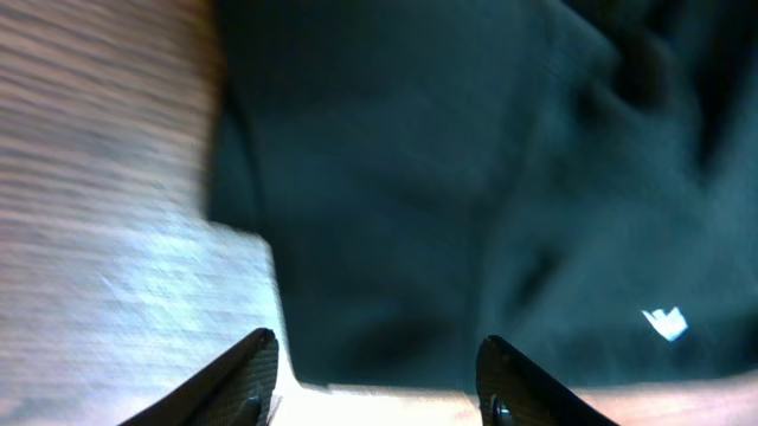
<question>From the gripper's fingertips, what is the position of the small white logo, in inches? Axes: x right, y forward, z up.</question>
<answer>[5.9, 3.9, -0.9]</answer>
